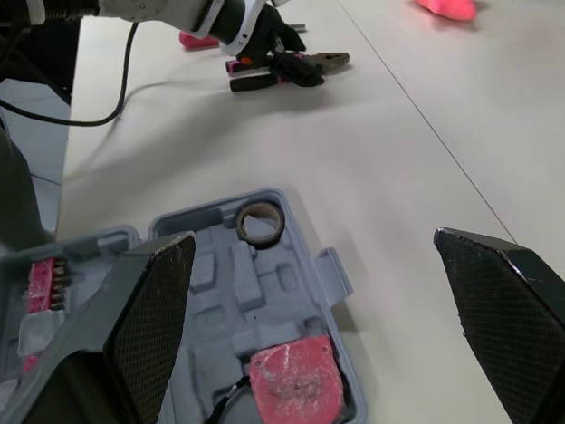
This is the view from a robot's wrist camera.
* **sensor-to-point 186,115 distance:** 41 cm.
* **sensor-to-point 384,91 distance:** 43 cm.
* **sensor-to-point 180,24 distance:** 35 cm.
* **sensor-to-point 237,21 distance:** 37 cm.
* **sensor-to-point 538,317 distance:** 6 cm.
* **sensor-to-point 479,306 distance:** 8 cm.
